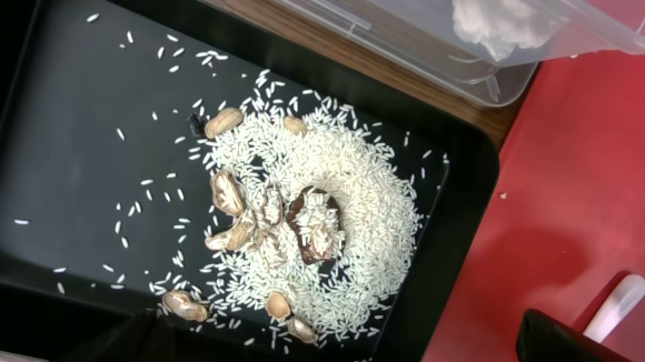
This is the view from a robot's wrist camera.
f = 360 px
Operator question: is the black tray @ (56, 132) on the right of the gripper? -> Nope.
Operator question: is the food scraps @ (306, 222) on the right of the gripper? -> Nope.
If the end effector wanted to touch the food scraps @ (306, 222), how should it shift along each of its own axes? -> 0.8 inches left; 1.0 inches down; 3.9 inches forward.
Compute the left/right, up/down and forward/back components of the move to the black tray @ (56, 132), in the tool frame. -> 6.0 inches left; 0.8 inches up; 4.6 inches forward.
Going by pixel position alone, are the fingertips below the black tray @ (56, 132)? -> Yep.
